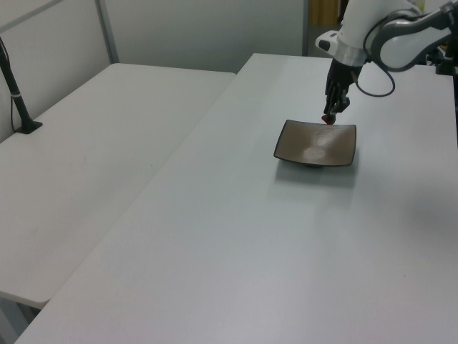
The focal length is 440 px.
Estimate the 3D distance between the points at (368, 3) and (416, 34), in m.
0.131
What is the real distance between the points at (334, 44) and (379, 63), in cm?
14.6
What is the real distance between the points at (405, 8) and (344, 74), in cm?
19.5
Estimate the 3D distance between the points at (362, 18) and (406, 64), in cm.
14.4
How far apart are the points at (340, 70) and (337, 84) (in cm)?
5.6
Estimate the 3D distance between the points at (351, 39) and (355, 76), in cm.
10.5
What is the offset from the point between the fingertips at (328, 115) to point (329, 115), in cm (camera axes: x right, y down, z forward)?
-0.4, 0.3, -2.5
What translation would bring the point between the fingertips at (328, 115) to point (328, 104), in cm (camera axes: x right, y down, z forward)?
-0.5, -2.7, -1.2
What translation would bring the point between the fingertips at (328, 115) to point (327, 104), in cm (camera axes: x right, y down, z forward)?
-0.7, -2.7, -1.3
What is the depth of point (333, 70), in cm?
107.2
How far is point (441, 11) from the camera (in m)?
0.835
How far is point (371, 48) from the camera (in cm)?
101.0
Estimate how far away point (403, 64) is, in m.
0.899
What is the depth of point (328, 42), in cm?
104.3
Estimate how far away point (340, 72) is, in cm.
105.8
